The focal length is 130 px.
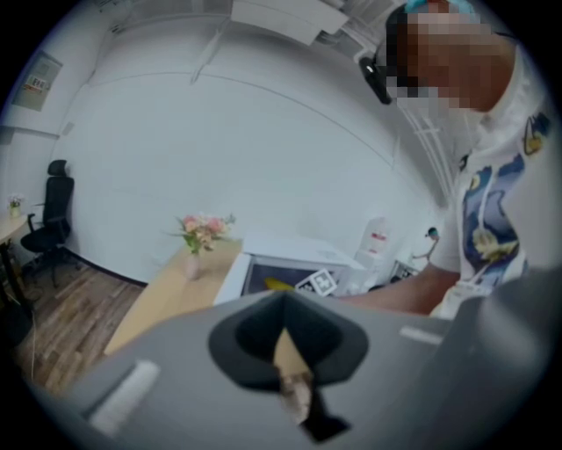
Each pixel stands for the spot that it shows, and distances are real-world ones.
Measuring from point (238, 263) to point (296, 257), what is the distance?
173 mm

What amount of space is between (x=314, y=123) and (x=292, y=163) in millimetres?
506

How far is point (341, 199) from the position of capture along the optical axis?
4.488ft

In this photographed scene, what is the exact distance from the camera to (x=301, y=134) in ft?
3.52

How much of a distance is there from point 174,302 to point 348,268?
607 mm

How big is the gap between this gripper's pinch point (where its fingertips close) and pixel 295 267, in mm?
277

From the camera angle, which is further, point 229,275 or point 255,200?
point 255,200

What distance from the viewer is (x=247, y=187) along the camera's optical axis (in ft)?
3.38

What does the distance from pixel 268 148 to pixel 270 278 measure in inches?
39.40

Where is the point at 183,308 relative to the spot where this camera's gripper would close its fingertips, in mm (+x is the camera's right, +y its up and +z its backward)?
(-331, -215, -221)

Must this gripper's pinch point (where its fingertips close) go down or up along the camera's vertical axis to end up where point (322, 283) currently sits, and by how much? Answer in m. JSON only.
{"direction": "down", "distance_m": 0.101}

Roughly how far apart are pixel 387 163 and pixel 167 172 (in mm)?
2620

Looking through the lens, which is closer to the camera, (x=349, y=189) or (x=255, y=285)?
(x=255, y=285)

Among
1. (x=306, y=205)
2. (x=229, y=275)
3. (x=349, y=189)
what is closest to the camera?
(x=229, y=275)

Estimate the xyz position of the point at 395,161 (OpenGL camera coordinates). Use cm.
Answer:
(182.5, 104.5, -161.0)

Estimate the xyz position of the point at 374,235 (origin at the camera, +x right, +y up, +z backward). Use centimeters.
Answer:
(120.5, -12.8, -151.7)

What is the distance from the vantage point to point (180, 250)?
0.65 metres

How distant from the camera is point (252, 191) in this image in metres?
1.05

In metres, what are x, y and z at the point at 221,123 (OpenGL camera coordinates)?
(-0.480, 0.819, -0.843)

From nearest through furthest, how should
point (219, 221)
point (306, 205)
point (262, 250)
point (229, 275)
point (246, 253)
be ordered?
point (229, 275) → point (246, 253) → point (262, 250) → point (219, 221) → point (306, 205)

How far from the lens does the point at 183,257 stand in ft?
1.95

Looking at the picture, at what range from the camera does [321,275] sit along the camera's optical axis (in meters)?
0.35

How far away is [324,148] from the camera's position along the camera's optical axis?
46.26 inches

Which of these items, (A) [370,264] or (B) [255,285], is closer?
(B) [255,285]

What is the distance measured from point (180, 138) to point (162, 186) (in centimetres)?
40.2

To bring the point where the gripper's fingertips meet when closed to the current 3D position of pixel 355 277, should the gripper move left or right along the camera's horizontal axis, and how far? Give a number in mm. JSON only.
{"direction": "right", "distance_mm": 248}

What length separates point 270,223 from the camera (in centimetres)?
116.6
